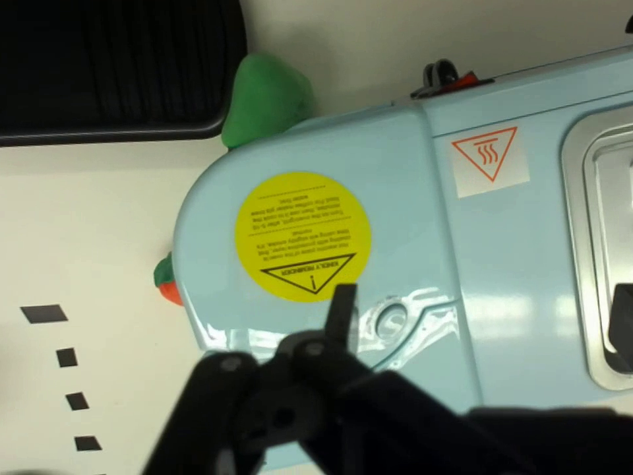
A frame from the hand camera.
The true width of the round yellow sticker at 303,239 is 64 millimetres.
The depth at the round yellow sticker at 303,239 is 231 millimetres.
